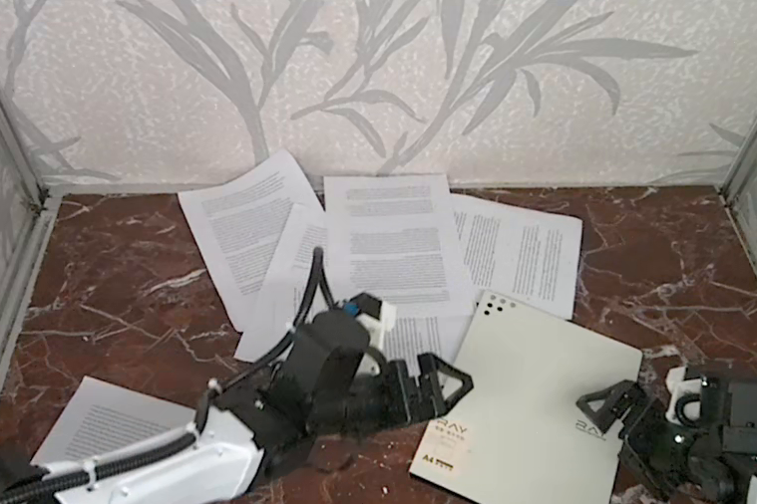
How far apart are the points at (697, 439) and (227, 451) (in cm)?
49.8
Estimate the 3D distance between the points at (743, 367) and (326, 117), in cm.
71.5
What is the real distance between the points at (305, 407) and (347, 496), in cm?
29.8
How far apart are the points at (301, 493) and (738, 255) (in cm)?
77.9
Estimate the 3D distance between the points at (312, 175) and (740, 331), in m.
0.703
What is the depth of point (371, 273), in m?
1.126
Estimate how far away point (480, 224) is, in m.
1.196
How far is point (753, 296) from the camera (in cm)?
111.0
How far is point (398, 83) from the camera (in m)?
1.124
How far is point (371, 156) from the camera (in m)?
1.233
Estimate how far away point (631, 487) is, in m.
0.915
